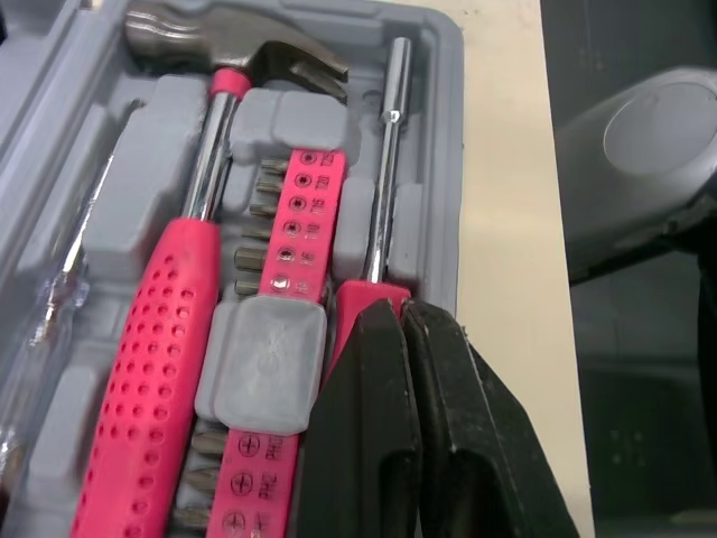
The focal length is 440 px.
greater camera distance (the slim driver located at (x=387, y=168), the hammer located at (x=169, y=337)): The slim driver.
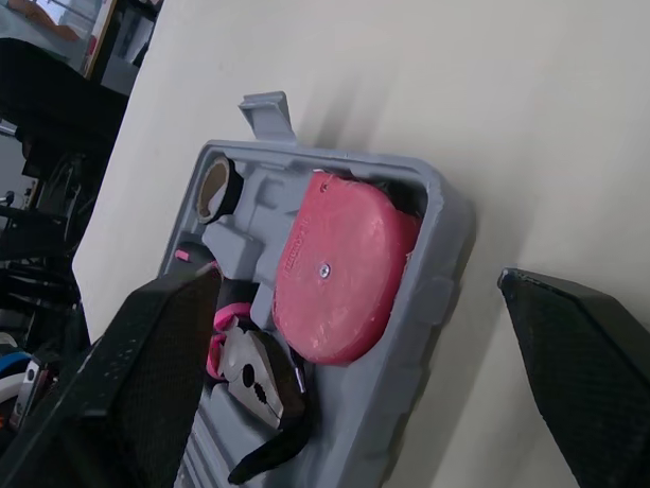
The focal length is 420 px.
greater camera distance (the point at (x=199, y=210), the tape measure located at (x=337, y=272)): The point at (x=199, y=210).
